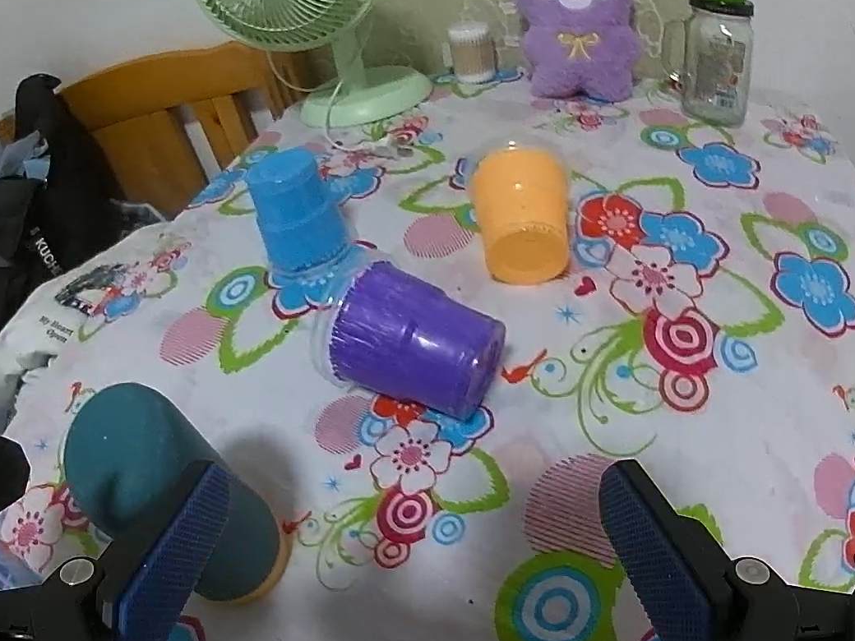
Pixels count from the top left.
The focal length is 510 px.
Prompt: To pick up the orange cup at (519, 224), how wide is it across? A rough figure will do. Tell me briefly.
Response: Around 6 cm across.

Prompt: What's the camera's distance to the orange cup at (519, 224)? A rough figure will do. Answer in a sentence.
Response: The camera is 29 cm from the orange cup at (519, 224).

Prompt: Next: the purple cup at (417, 344) or the blue cup at (298, 222), which is closer to the camera? Answer in a sentence.
Response: That's the purple cup.

Prompt: From the blue cup at (298, 222), how far is the teal cup at (145, 464)? A rough figure will do. Answer in a sentence.
Response: The distance is about 23 cm.

